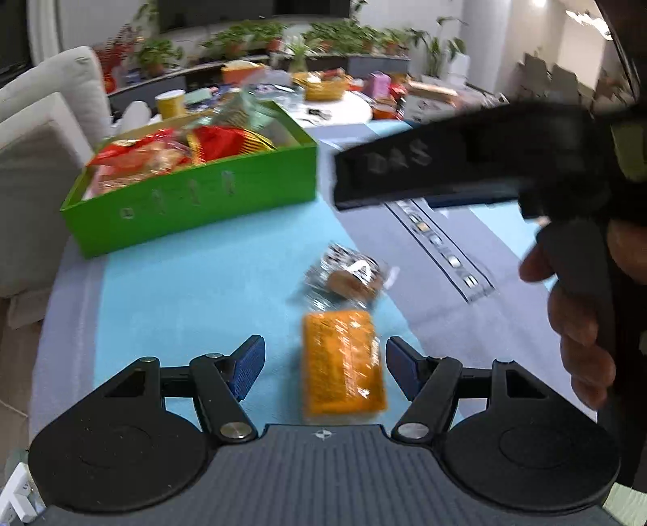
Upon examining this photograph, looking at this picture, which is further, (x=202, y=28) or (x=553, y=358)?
(x=202, y=28)

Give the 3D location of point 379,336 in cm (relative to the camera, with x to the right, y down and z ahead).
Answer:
(4.2, 4.8, 21.7)

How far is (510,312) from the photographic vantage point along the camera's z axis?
0.232 meters

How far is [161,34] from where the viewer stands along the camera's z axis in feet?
4.959

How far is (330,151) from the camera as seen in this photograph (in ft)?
1.399

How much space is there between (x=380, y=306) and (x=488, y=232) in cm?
17.7

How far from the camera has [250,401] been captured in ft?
0.594

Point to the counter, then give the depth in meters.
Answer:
[202, 306], 0.232 meters

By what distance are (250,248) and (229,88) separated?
91.9 centimetres

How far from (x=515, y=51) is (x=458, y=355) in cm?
480.0

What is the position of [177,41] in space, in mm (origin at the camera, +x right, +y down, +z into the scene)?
(-1115, -1757, 1622)

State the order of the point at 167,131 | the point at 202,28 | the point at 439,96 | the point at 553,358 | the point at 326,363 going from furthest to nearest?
the point at 202,28 > the point at 439,96 > the point at 167,131 > the point at 553,358 > the point at 326,363

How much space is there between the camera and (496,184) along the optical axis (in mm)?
68

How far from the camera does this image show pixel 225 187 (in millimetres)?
284

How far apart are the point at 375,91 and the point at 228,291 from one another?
255.9 cm

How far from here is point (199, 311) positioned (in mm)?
229

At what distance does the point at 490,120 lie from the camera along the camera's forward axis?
2.40 inches

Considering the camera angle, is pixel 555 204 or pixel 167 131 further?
pixel 167 131
